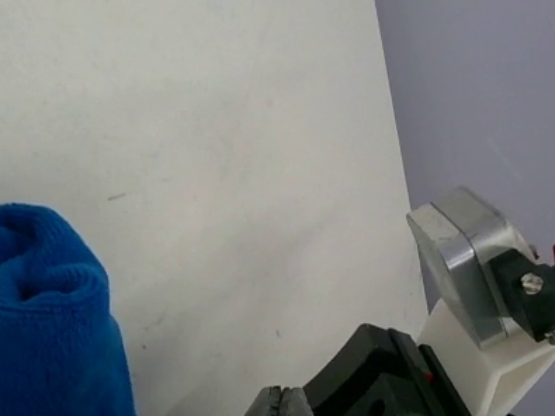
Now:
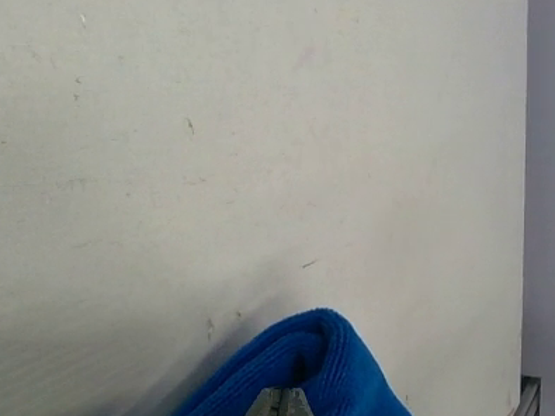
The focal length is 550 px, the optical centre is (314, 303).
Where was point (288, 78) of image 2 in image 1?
[52, 10]
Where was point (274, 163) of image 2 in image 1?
[49, 95]
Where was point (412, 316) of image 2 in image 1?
[268, 253]
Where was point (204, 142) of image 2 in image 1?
out of view
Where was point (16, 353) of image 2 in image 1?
out of view
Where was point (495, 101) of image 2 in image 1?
[341, 47]
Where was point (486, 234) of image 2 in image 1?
[354, 176]
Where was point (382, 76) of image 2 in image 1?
[181, 15]
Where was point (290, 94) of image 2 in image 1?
[57, 27]
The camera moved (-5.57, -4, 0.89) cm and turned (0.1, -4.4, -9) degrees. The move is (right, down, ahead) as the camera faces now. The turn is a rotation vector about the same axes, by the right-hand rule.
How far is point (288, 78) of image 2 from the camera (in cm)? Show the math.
Match in image 1: (52, 10)
Lens distortion: small
Without the rotation = (52, 10) rotated by (-0.1, 4.4, 9) degrees = (149, -13)
Shift in x = 149 - 288 = -139 px
Pixels from centre = 149 - 314 = -165 px
Depth = (focal length * move right - pixels from centre * move ahead) / shift = (550 * (-5.57) - (-165) * 0.89) / (-139) = (-3063.5 - (-146.85)) / (-139) = -2916.65 / (-139) = 21.0 cm
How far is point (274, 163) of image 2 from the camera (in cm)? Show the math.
Match in image 1: (49, 95)
Lens distortion: small
Without the rotation = (49, 95) rotated by (-0.1, 4.4, 9) degrees = (133, 68)
Shift in x = 133 - 274 = -141 px
Pixels from centre = 133 - 314 = -181 px
Depth = (focal length * move right - pixels from centre * move ahead) / shift = (550 * (-5.57) - (-181) * 0.89) / (-141) = (-3063.5 - (-161.09)) / (-141) = -2902.41 / (-141) = 20.6 cm
